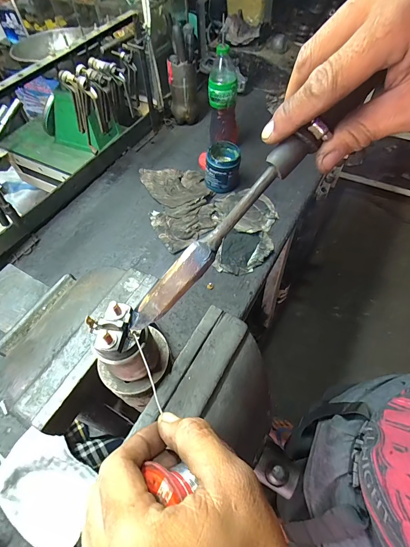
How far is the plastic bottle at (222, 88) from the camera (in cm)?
83.9
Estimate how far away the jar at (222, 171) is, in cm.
81.5
